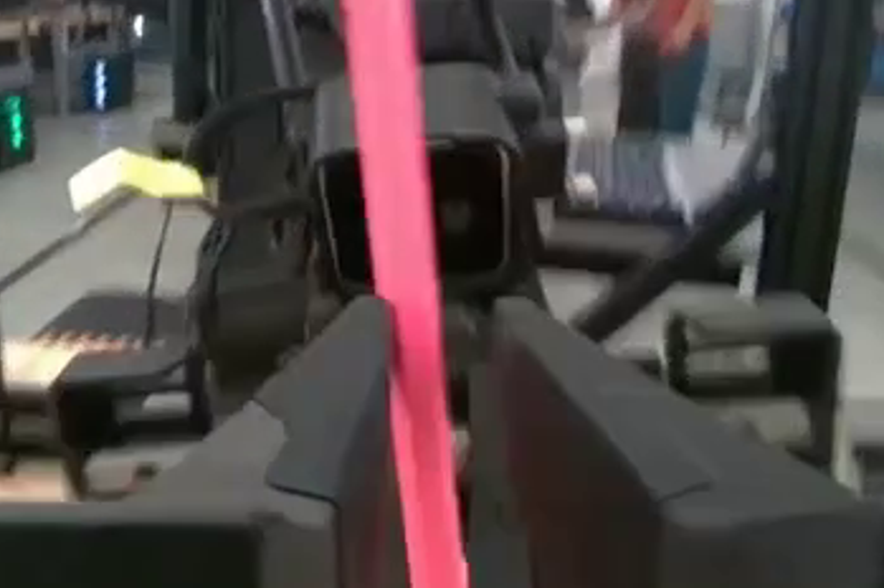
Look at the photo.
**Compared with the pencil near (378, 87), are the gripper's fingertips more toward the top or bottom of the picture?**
The gripper's fingertips are closer to the bottom edge than the pencil near (378, 87).

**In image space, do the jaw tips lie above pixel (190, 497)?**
Yes.

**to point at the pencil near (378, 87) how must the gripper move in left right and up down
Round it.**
Left 1 centimetre, up 3 centimetres.

